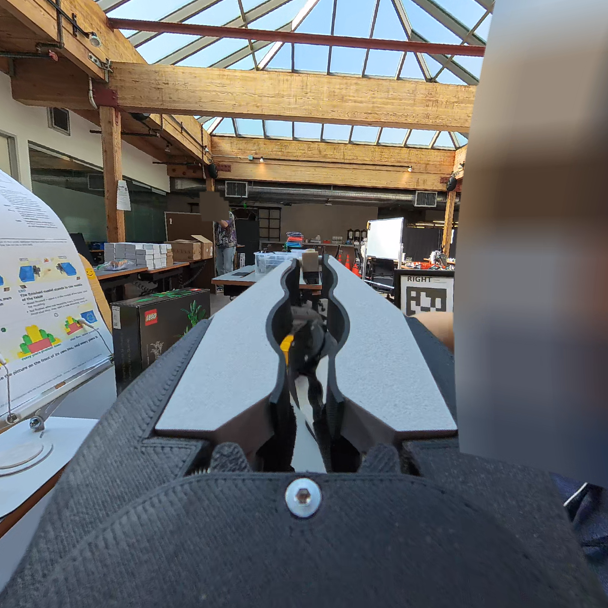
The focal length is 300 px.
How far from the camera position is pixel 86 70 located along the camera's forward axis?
3.789 metres

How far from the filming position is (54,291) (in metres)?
0.526

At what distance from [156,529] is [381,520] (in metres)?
0.035

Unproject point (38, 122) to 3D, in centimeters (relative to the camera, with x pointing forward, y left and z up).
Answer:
(457.2, 403.5, 278.3)

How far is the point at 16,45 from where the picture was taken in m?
3.783

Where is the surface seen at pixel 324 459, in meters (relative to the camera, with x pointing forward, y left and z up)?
(0.359, -0.025, -0.177)

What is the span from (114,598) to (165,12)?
6.840m

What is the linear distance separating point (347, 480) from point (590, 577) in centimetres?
3.7

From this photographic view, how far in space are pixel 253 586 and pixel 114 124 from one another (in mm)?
5635

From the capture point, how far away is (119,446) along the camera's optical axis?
6.5 cm

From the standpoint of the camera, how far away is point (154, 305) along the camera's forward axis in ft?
1.742

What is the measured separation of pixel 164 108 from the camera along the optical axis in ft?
13.711

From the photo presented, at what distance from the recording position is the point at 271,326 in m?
0.095

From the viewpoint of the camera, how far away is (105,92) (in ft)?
13.521

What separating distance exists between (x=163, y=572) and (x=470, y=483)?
0.052 metres

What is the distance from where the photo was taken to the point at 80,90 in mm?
4131

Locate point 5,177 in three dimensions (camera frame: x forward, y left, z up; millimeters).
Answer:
(546, 534, 230)
